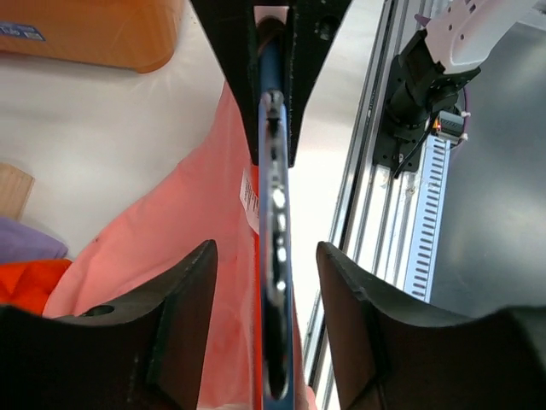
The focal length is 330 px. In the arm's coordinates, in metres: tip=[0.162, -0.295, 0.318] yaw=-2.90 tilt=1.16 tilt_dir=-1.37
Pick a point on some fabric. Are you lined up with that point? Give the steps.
Fabric: pixel (23, 243)
Spot straight below the gripper: (270, 251)
Offset right in the picture ≈ -0.276 m
Offset up in the picture ≈ 0.047 m
Picture right, in the arm's axes = (cos(yaw), sin(yaw)) = (cos(-2.90), sin(-2.90)) = (-0.971, -0.239)
Picture up, in the arm's axes = (-sin(yaw), cos(yaw)) = (0.239, -0.971)
Move = offset right · picture right + offset up · picture up = -0.276 · (-0.971, -0.239) + 0.047 · (0.239, -0.971) = (0.279, 0.020) m
New position = tip + move = (0.162, -0.295) + (0.279, 0.020) = (0.441, -0.275) m
Distance to move = √(0.279² + 0.020²) = 0.280 m
Lined up (within 0.02 m)? 0.280 ≥ 0.02, so no
